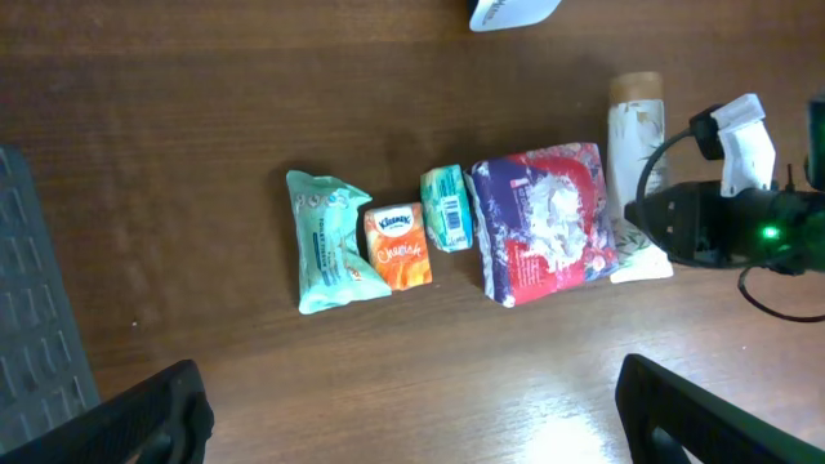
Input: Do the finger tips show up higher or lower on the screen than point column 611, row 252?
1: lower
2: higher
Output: 1
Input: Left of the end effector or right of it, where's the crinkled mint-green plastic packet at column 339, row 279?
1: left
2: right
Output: 1
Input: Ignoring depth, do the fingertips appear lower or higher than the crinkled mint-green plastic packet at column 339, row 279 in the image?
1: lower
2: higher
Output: 1
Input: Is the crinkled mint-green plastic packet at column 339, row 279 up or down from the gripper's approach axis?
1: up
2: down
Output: 2
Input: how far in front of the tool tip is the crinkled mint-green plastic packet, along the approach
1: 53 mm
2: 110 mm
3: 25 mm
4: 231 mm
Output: 4
